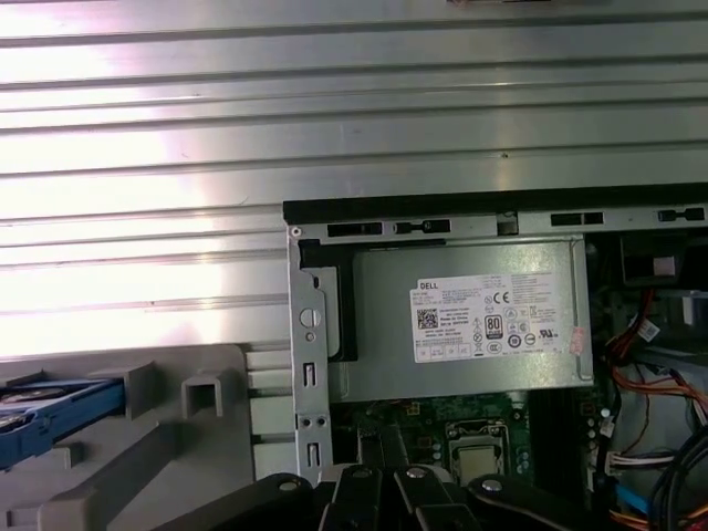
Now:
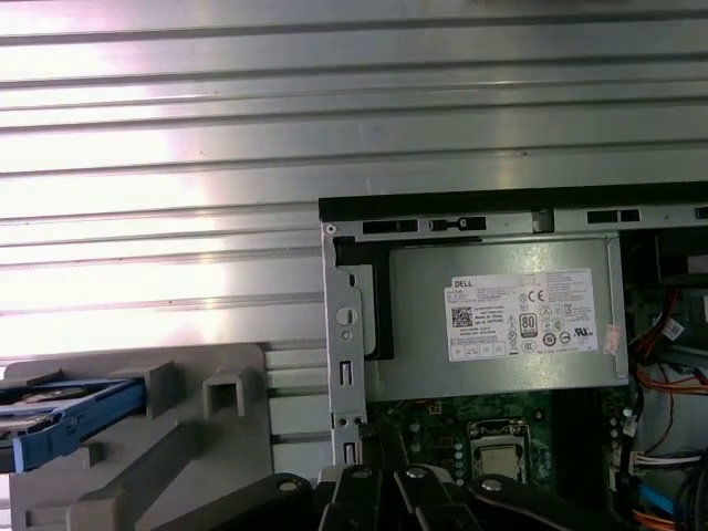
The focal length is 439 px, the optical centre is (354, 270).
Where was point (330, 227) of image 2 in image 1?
[295, 230]
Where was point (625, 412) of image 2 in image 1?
[603, 412]
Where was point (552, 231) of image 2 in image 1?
[516, 234]
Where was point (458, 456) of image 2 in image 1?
[436, 456]
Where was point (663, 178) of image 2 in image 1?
[642, 180]
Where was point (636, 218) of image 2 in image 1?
[600, 220]
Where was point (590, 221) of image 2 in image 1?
[553, 224]
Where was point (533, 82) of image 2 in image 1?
[513, 84]
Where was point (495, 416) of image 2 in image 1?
[473, 417]
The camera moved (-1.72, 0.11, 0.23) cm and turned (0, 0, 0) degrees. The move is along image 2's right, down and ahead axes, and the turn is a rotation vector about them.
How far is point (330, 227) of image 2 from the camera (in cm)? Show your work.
In image 1: (295, 230)
Lens distortion: small
Corrected for the turn = (295, 230) rotated by (0, 0, 0) degrees = (295, 230)
Parallax in x = 295 - 330 = -35 px
Pixels from centre = 295 - 354 = -59 px
Depth = (focal length * move right - pixels from centre * move ahead) / parallax = (439 * (-1.72) - (-59) * 0.23) / (-35) = (-755.08 - (-13.57)) / (-35) = -741.51 / (-35) = 21.2 cm
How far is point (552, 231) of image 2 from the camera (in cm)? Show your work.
In image 1: (516, 234)
Lens distortion: small
Corrected for the turn = (516, 234) rotated by (0, 0, 0) degrees = (516, 234)
Parallax in x = 516 - 552 = -36 px
Pixels from centre = 516 - 354 = 162 px
Depth = (focal length * move right - pixels from centre * move ahead) / parallax = (439 * (-1.72) - 162 * 0.23) / (-36) = (-755.08 - 37.26) / (-36) = -792.34 / (-36) = 22.0 cm
